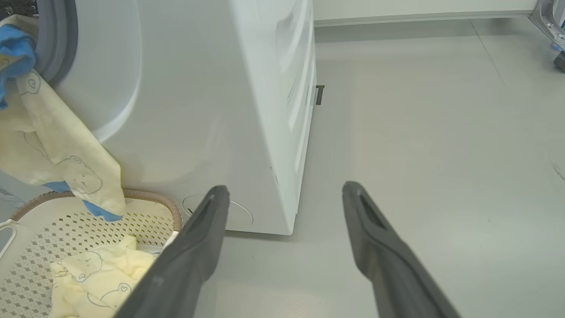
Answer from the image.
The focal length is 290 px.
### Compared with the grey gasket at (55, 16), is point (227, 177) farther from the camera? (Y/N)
Y.

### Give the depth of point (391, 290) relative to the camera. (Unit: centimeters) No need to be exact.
6 cm.

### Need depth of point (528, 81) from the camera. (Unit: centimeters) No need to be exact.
67 cm.

